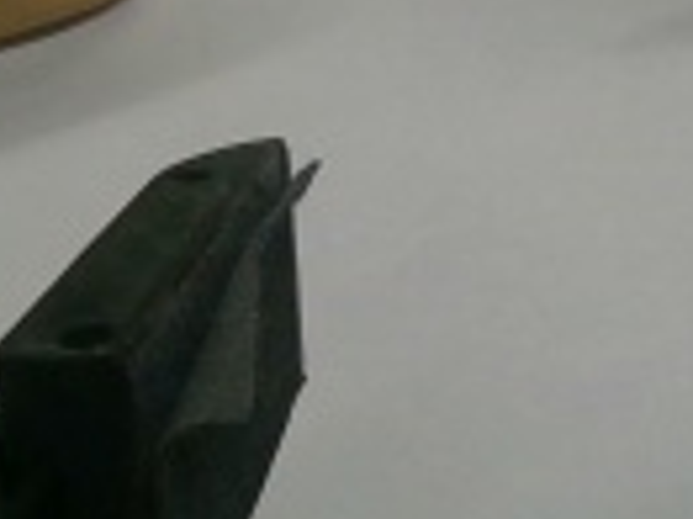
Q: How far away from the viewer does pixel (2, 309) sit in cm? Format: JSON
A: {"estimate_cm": 21}
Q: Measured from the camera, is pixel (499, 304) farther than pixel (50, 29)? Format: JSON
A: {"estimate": false}
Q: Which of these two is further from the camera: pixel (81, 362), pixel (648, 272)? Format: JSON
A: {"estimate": "pixel (648, 272)"}
